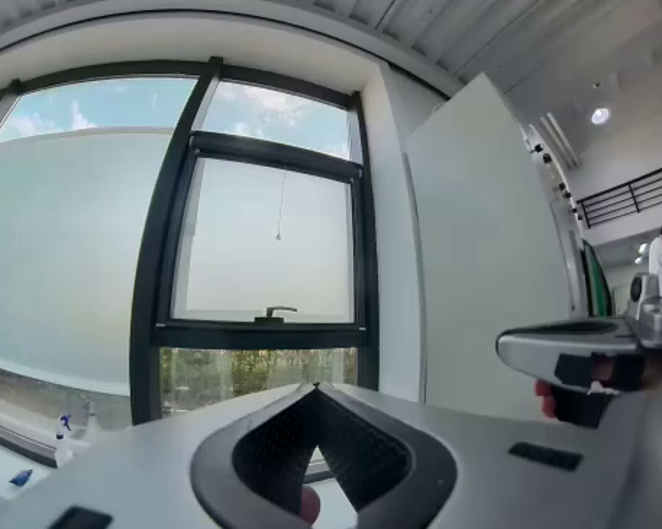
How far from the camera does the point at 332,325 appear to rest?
907 mm

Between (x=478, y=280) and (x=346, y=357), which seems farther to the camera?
(x=346, y=357)

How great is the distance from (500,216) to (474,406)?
0.499m

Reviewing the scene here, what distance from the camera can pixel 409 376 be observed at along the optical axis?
71.3 cm

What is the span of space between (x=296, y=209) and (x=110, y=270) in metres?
0.852

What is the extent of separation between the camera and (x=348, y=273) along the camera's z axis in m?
1.063

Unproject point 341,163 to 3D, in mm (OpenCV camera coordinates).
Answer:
(57, -527, 1093)

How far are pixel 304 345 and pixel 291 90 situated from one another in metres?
1.494

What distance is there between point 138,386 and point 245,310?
49.1cm

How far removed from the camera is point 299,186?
1.074 m

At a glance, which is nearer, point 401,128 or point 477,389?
point 477,389

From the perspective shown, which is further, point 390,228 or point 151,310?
point 390,228

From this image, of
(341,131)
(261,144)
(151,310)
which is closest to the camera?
(151,310)

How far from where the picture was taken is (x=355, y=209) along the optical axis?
1.082 meters

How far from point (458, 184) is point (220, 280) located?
920 mm

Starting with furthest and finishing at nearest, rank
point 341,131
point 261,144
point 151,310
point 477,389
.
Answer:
point 341,131 → point 261,144 → point 151,310 → point 477,389

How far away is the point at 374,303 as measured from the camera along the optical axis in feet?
3.151

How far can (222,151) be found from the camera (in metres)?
0.863

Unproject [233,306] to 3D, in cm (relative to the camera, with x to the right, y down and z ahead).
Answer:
(-39.1, 16.7, 81.8)

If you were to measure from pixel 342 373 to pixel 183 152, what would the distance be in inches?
48.40

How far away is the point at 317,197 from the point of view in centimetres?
110.2

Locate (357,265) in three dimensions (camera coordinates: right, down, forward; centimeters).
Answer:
(12.2, 0.6, 101.7)

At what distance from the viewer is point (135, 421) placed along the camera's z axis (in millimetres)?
474
